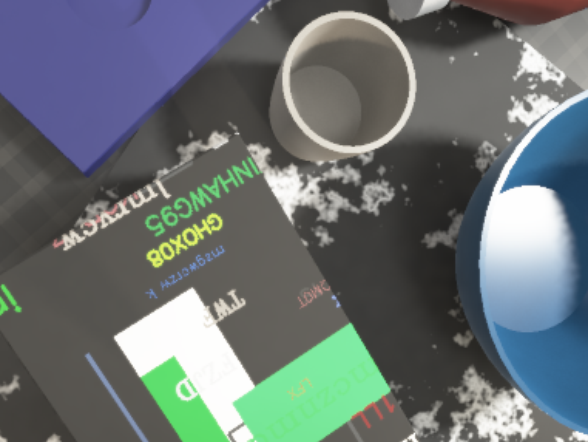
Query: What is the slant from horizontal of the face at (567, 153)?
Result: 57°.
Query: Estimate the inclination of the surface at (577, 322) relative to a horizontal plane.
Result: 51°.
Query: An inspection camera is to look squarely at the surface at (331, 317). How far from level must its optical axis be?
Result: 90°.
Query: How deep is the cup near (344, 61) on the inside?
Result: 0.037 m.
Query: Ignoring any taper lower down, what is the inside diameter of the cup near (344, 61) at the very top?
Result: 0.046 m.
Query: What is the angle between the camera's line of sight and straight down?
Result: 15°.
